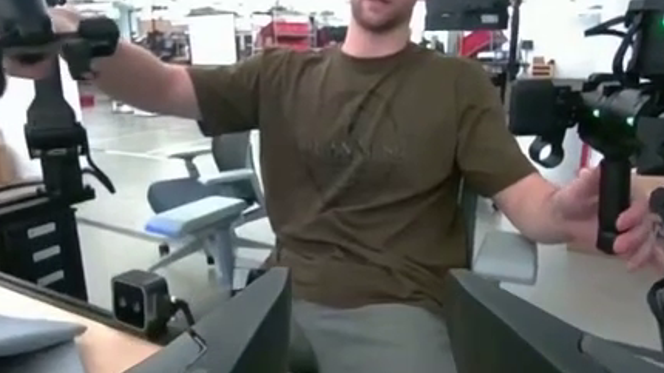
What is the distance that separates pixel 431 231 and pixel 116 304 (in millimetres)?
467

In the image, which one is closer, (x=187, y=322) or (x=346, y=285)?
(x=187, y=322)

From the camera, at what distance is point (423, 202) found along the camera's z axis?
751 millimetres

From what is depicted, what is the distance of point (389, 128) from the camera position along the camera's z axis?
0.729m

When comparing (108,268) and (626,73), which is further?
(108,268)

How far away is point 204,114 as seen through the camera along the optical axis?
2.470 feet

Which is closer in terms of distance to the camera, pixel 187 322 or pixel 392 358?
pixel 187 322

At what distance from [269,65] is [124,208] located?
2.479m

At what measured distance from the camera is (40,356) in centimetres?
39.1

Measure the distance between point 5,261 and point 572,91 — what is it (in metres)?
0.776

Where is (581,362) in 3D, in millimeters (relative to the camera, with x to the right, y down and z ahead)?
(32, 23, 64)

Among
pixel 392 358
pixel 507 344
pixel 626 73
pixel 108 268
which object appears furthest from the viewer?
pixel 108 268

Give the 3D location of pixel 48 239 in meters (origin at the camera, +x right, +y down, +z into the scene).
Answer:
(-0.453, 0.085, 0.785)

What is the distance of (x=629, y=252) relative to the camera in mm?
453

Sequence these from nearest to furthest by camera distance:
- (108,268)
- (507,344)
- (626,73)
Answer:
(507,344), (626,73), (108,268)

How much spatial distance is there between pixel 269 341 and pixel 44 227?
83.1 centimetres

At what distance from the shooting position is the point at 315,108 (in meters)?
0.755

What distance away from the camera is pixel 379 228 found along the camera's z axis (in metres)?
0.754

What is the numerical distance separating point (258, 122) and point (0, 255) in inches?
16.94

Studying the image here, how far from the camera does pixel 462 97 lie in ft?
2.404

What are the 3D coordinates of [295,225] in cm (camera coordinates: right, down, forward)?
(-5.8, 6.3, 79.5)

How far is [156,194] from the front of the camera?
2220 millimetres

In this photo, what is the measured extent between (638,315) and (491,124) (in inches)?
64.41
